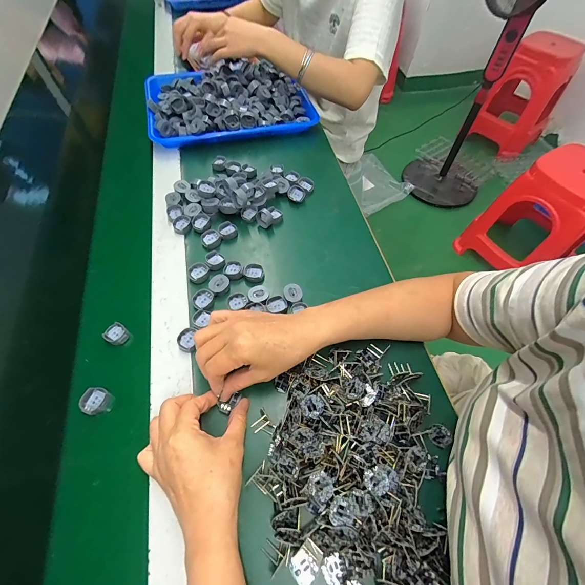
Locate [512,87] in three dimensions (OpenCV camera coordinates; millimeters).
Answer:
(1173, -1097, 1628)

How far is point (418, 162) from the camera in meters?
1.66

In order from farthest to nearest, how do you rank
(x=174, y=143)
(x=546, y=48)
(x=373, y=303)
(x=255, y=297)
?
(x=546, y=48)
(x=174, y=143)
(x=255, y=297)
(x=373, y=303)

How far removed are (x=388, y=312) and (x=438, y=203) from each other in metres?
1.41

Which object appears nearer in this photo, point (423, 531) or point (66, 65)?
point (423, 531)

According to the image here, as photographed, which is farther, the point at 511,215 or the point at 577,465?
the point at 511,215

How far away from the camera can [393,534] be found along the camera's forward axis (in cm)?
28.0

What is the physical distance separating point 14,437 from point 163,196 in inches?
28.73

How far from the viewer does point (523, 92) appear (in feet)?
5.76

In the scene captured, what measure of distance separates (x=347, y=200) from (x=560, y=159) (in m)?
0.99

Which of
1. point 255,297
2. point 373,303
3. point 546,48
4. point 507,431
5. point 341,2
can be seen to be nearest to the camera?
point 507,431

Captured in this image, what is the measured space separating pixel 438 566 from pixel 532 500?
0.12m

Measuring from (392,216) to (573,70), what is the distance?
113.2cm

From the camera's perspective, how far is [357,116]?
810 mm

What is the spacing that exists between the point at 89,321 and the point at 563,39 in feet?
7.60

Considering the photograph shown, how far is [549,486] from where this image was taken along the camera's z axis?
0.23 meters

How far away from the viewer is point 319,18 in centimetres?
67.6

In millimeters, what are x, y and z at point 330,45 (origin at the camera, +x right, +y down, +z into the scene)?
(81, -527, 649)

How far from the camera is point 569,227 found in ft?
3.38

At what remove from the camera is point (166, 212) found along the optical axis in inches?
19.28

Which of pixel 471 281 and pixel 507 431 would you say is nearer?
pixel 507 431

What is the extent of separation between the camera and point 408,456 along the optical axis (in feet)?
1.02

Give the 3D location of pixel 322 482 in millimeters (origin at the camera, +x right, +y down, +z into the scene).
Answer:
(29, 183, 293)
